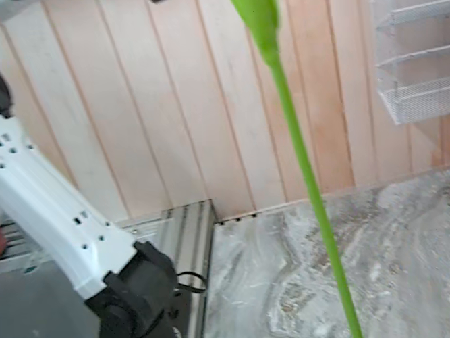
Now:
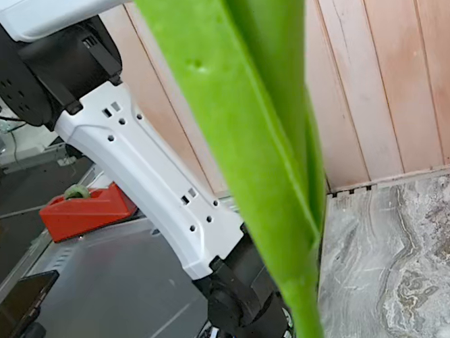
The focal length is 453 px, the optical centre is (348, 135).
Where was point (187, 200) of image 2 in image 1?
[79, 221]
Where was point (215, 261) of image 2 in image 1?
[108, 276]
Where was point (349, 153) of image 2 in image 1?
[236, 184]
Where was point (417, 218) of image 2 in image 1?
[298, 238]
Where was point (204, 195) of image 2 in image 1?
[96, 216]
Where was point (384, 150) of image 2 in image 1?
[269, 181]
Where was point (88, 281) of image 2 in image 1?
out of view
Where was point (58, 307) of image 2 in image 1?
out of view
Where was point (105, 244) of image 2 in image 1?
out of view
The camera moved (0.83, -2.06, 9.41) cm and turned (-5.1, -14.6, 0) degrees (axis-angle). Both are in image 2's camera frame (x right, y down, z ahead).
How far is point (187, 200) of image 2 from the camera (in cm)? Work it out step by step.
Same point in image 1: (79, 221)
Lens distortion: small, but non-square pixels can throw off triangulation
Depth ≈ 43.1 cm
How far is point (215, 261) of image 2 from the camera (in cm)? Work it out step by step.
Same point in image 1: (108, 276)
Lens distortion: small, but non-square pixels can throw off triangulation
Depth ≈ 43.4 cm
